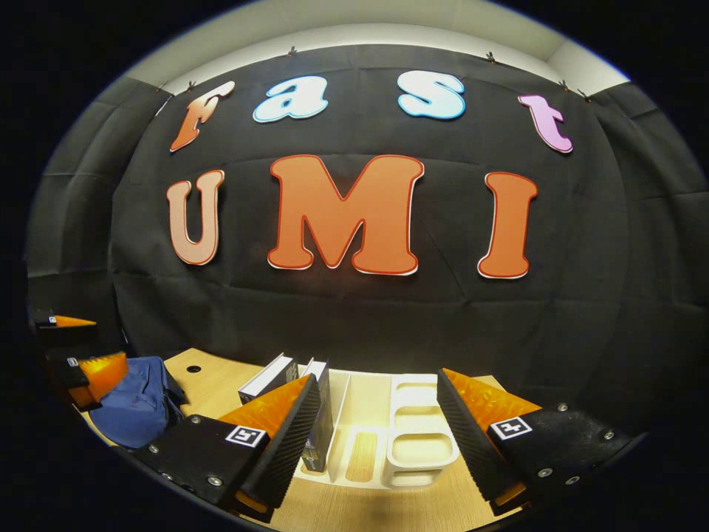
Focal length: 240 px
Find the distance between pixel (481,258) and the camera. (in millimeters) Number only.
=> 481
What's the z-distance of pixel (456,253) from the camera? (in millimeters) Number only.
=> 488
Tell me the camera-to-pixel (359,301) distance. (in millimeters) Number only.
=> 540
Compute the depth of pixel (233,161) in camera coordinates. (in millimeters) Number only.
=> 525
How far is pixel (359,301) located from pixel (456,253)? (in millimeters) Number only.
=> 254
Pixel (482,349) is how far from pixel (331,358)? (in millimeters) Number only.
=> 410
